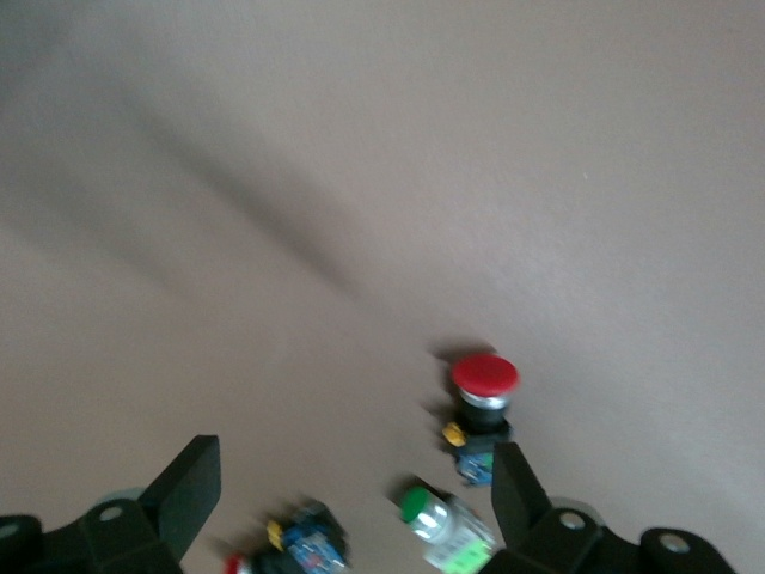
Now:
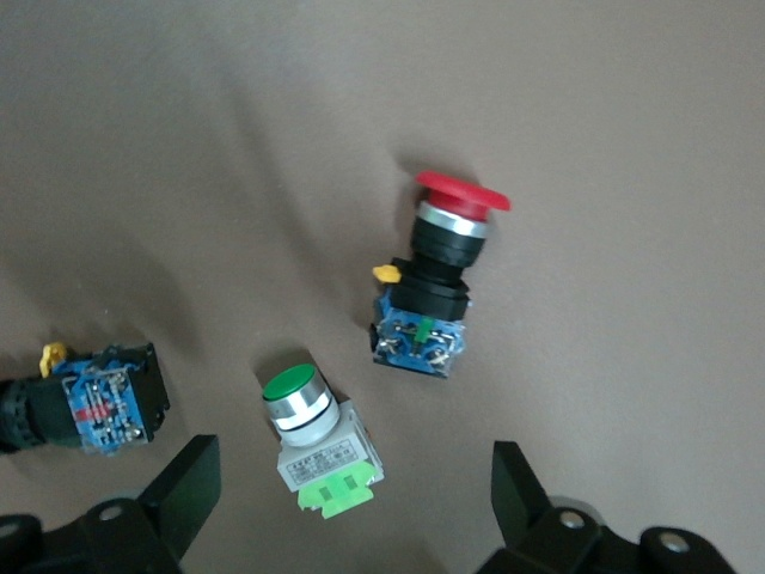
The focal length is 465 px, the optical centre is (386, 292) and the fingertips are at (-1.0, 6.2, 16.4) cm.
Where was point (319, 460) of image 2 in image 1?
[450, 548]
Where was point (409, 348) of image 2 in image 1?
[483, 472]
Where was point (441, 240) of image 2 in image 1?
[482, 413]
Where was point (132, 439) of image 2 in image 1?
[338, 569]
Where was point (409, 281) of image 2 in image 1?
[470, 440]
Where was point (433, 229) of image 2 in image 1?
[475, 408]
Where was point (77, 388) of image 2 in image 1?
[298, 551]
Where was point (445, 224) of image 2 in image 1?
[482, 404]
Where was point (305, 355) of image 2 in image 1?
[414, 478]
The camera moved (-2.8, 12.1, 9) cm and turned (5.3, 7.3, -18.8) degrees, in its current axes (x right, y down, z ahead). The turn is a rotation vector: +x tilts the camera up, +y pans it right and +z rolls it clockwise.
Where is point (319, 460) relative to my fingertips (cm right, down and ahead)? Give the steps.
Same point in image 1: (450, 548)
Lens distortion: small
Without the rotation = (450, 548) rotated by (-5.3, -7.3, 18.8) degrees = (295, 605)
Disparity in y = 605 - 460 = 145 px
Pixels from centre = 605 - 292 = 313 px
Depth = (focal length * move down - pixels from centre * move ahead) / disparity = (465 * 12.1 - 313 * 9) / 145 = (5626.5 - 2817) / 145 = 2809.5 / 145 = 19.4 cm
Right of the camera = (x - centre x) * depth / focal length = (319 - 386) * 19.4 / 465 = -2.8 cm
Down from the camera = (y - centre y) * depth / focal length = (460 - 292) * 19.4 / 465 = 7.0 cm
From the fingertips = (right, down, depth) - fingertips = (-2.8, 7.0, 19.4) - (-1.0, 6.2, 16.4) = (-1.8, 0.8, 3.0) cm
Between the fingers? no
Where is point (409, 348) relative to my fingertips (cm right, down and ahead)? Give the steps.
Same point in image 1: (483, 472)
Lens distortion: small
Without the rotation = (483, 472) rotated by (-5.3, -7.3, 18.8) degrees = (354, 534)
Disparity in y = 534 - 348 = 186 px
Pixels from centre = 534 - 292 = 242 px
Depth = (focal length * move down - pixels from centre * move ahead) / disparity = (465 * 12.1 - 242 * 9) / 186 = (5626.5 - 2178) / 186 = 3448.5 / 186 = 18.5 cm
Right of the camera = (x - centre x) * depth / focal length = (409 - 386) * 18.5 / 465 = 0.9 cm
Down from the camera = (y - centre y) * depth / focal length = (348 - 292) * 18.5 / 465 = 2.2 cm
From the fingertips = (right, down, depth) - fingertips = (0.9, 2.2, 18.5) - (-1.0, 6.2, 16.4) = (1.9, -4.0, 2.1) cm
Between the fingers? no
